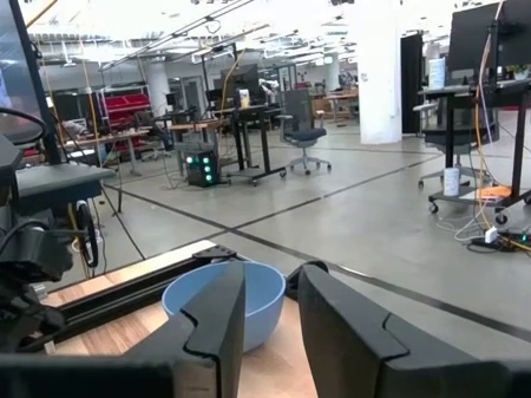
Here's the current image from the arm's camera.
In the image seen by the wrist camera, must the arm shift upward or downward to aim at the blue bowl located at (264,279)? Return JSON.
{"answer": "down"}

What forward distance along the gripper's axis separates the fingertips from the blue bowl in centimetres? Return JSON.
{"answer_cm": 33.8}

